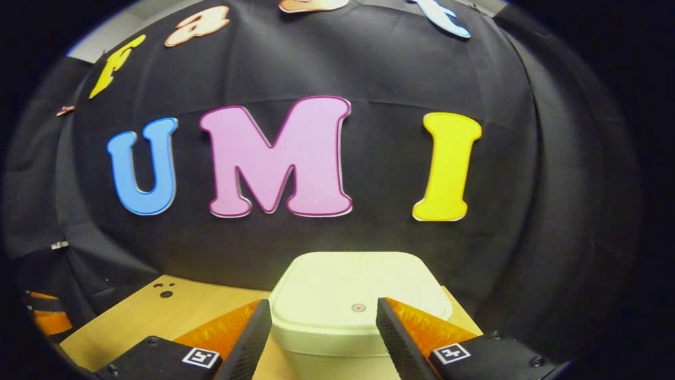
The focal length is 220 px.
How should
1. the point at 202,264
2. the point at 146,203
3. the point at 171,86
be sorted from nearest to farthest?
the point at 171,86, the point at 146,203, the point at 202,264

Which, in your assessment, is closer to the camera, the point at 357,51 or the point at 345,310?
the point at 345,310

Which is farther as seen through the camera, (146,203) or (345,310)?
(146,203)

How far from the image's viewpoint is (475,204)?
1.603 ft

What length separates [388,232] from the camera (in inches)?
20.05

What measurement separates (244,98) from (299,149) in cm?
19.2

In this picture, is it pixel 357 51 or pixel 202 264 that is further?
pixel 202 264

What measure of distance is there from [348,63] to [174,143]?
1.567ft

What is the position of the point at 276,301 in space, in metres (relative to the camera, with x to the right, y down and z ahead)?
(-0.064, 0.132, 0.192)

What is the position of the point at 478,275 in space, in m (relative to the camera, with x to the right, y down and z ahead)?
(0.476, 0.299, 0.549)

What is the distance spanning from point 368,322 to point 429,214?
392 mm

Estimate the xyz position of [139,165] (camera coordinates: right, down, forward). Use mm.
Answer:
(-546, -100, 409)

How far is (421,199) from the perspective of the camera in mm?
488

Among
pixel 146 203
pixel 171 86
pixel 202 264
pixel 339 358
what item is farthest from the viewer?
pixel 202 264

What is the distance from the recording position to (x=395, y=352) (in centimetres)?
8.2

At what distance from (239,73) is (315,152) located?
0.30 m

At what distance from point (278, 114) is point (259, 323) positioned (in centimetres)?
44.1

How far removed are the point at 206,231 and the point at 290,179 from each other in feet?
0.98

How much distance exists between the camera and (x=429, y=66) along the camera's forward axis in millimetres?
411

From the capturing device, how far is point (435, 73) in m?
0.41

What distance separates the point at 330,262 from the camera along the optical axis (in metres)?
0.30

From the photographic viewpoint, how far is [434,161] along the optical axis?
45.9 cm

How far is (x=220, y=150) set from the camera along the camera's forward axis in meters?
0.44
